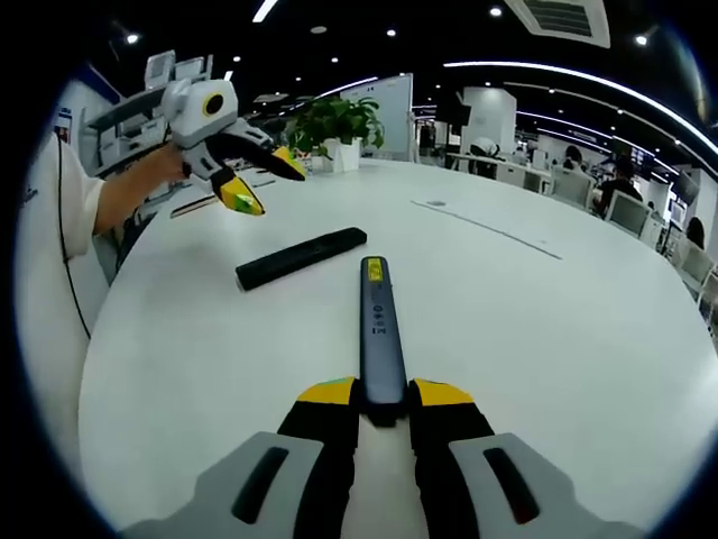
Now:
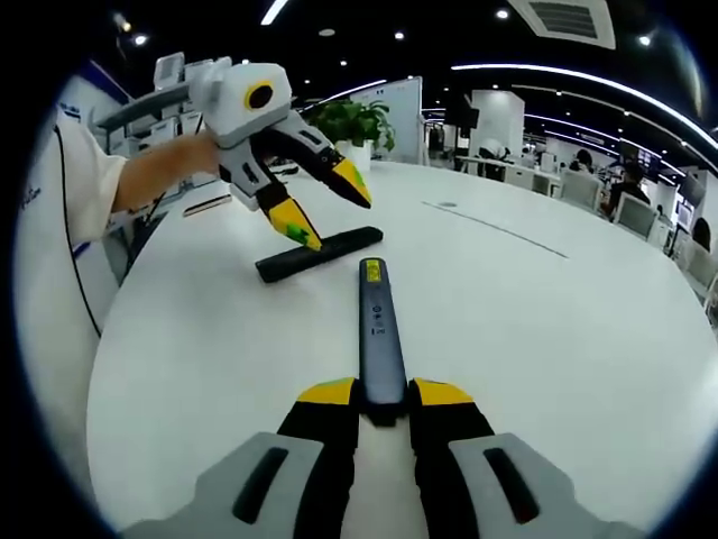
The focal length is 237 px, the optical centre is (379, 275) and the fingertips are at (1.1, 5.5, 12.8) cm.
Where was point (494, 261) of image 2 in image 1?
[485, 263]
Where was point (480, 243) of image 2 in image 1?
[470, 243]
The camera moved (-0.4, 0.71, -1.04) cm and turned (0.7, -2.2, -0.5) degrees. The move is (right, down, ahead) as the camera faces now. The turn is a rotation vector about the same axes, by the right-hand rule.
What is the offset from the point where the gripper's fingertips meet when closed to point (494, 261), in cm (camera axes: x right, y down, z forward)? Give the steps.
In image 1: (485, 263)
Lens distortion: small
Without the rotation = (485, 263) rotated by (-0.7, 2.2, 0.5) degrees = (496, 267)
Parallax in y = 267 - 261 = 6 px, too small to triangulate
Depth by eye ≈ 25.2 cm
Right of the camera ≈ 13.3 cm
Down from the camera ≈ -1.7 cm
From the fingertips = (right, down, depth) - fingertips = (13.3, -1.7, 25.2) - (1.1, 5.5, 12.8) = (12.2, -7.2, 12.4) cm
Between the fingers? no
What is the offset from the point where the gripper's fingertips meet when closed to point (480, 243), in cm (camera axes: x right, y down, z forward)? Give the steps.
In image 1: (470, 243)
Lens distortion: small
Without the rotation = (470, 243) rotated by (-0.7, 2.2, 0.5) degrees = (481, 246)
Parallax in y = 246 - 243 = 3 px, too small to triangulate
Depth by eye ≈ 29.4 cm
Right of the camera ≈ 13.5 cm
Down from the camera ≈ -4.3 cm
From the fingertips = (right, down, depth) - fingertips = (13.5, -4.3, 29.4) - (1.1, 5.5, 12.8) = (12.4, -9.8, 16.6) cm
Between the fingers? no
